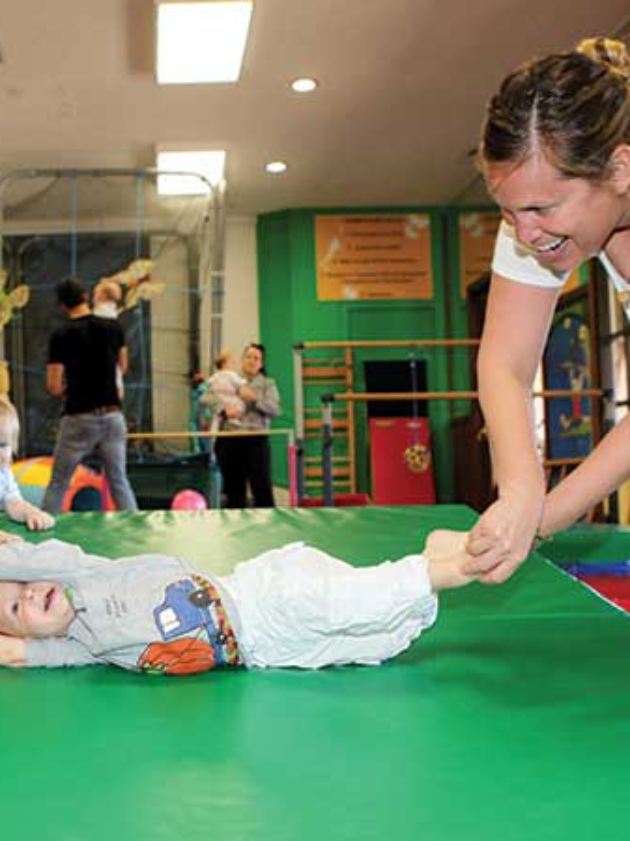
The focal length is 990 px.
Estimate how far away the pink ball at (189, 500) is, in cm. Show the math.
Edge pixels: (171, 502), (207, 502)
Physical size: about 23.2 cm
Size in the image = 207 - 171 = 36 px
Distance from the camera = focal length * physical size / size in the image = 990 * 23.2 / 36 = 638.0 cm
